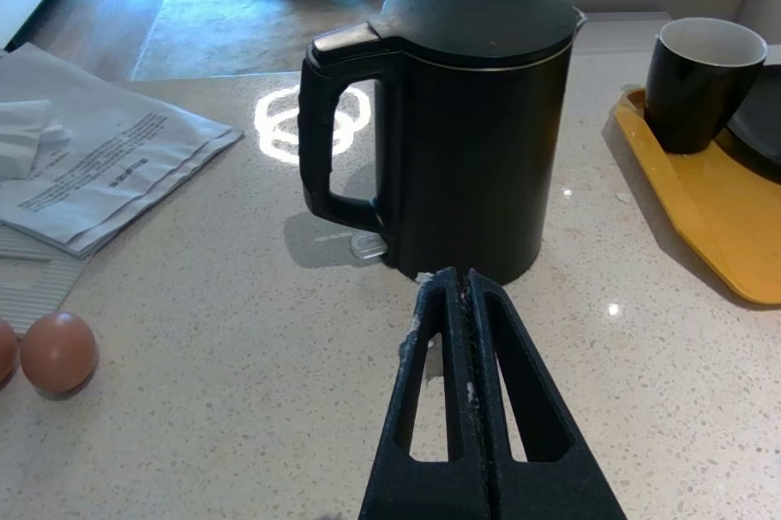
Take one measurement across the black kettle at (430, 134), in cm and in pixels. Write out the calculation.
Actual size: about 16.6 cm
Edge pixels: (299, 126), (554, 143)
Apparent size = sqrt((554 - 299)^2 + (143 - 126)^2) = 256 px
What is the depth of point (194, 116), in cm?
58.3
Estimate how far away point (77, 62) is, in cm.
225.3
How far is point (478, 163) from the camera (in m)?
0.348
